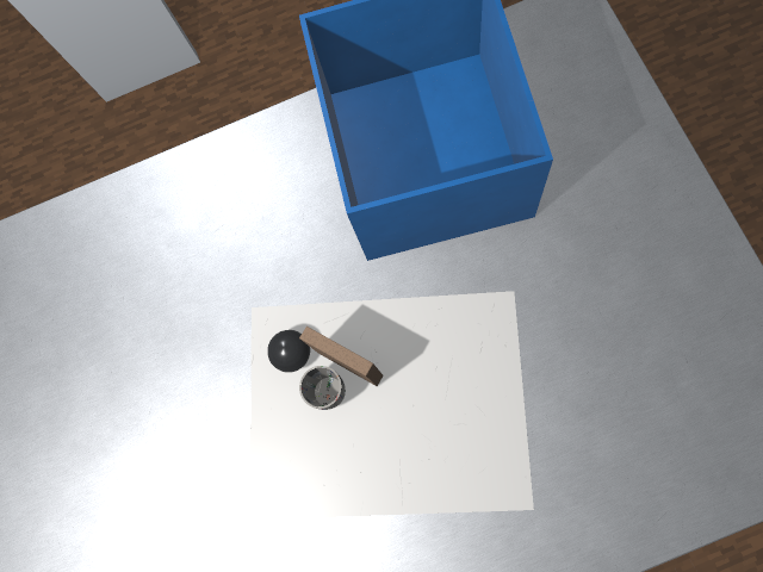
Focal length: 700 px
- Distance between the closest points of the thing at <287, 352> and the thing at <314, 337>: 0.3 inches
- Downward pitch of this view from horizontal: 75°
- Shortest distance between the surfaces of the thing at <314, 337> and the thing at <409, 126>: 6.0 inches
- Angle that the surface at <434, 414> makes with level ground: 0°
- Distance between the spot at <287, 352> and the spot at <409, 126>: 17.3 inches
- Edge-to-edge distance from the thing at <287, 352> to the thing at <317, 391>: 0.9 inches
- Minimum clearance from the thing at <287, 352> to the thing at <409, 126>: 6.3 inches
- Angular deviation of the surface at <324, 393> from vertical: 90°
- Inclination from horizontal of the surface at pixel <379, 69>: 90°
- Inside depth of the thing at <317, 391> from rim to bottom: 3.0 inches
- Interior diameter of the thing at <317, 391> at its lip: 2.3 inches
